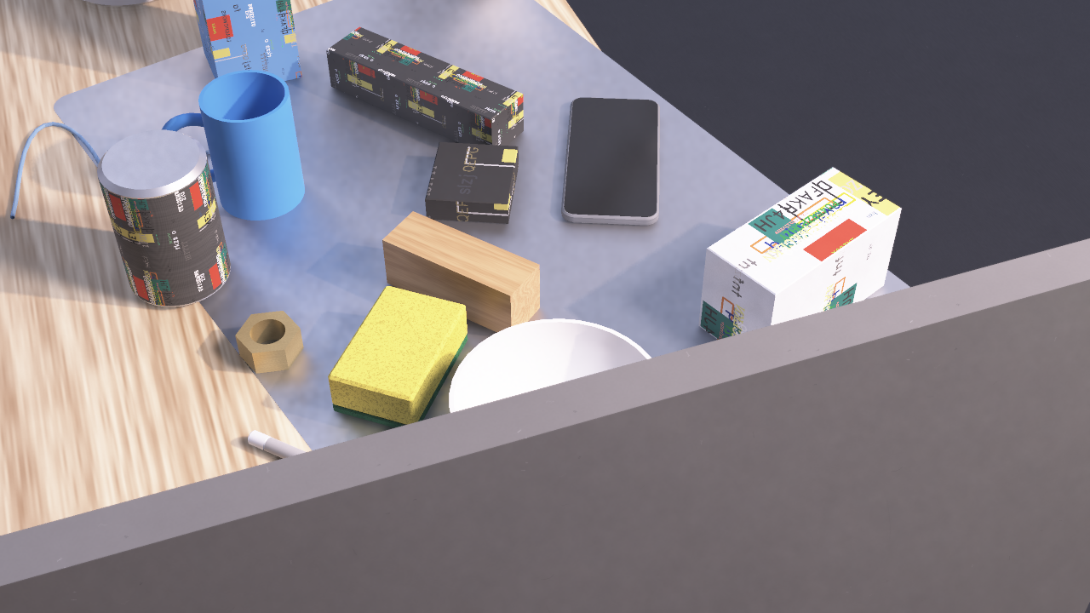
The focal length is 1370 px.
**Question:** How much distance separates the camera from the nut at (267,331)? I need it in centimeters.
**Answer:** 96.3 centimetres

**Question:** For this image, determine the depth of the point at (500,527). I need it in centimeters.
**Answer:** 50.0 centimetres

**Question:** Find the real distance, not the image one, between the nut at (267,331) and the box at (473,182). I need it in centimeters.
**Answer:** 20.5 centimetres

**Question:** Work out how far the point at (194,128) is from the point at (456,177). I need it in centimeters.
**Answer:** 24.3 centimetres

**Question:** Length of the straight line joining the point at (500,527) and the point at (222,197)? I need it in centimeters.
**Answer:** 63.1 centimetres

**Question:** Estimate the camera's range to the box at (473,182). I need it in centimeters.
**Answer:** 106.1 centimetres

